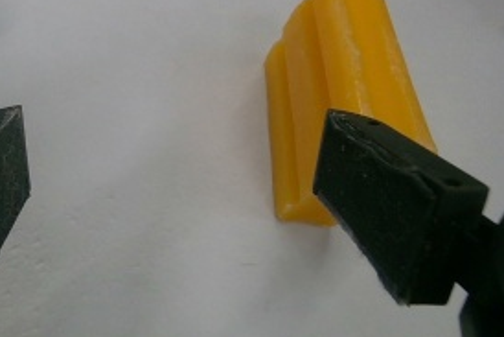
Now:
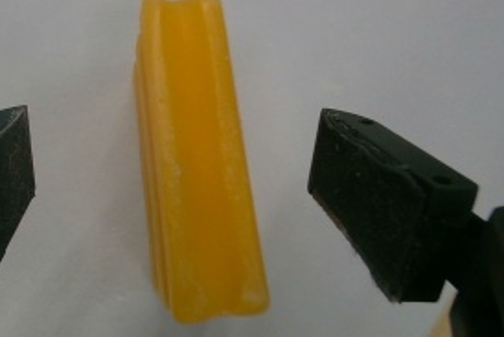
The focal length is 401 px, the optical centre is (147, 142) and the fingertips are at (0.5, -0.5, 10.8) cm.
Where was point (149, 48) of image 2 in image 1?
[324, 3]
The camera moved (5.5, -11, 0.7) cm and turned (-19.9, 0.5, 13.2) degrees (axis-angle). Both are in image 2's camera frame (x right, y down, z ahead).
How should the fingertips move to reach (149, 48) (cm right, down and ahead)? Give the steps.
In image 1: (324, 3)
Lens distortion: small
With the camera's turn undone = (324, 3) rotated by (19.9, -0.5, -13.2) degrees = (298, -231)
Disparity in y = -231 - 48 = -279 px
Pixels from centre = -231 - 142 = -373 px
Depth = (focal length * move down - pixels from centre * move ahead) / disparity = (401 * (-11) - (-373) * 0.7) / (-279) = (-4411 - (-261.1)) / (-279) = -4149.9 / (-279) = 14.9 cm
Right of the camera = (x - centre x) * depth / focal length = (149 - 147) * 14.9 / 401 = 0.1 cm
Down from the camera = (y - centre y) * depth / focal length = (48 - 142) * 14.9 / 401 = -3.5 cm
From the fingertips = (right, down, depth) - fingertips = (0.1, -3.5, 14.9) - (0.5, -0.5, 10.8) = (-0.4, -3.0, 4.1) cm
Is that point where the fingertips would close? no
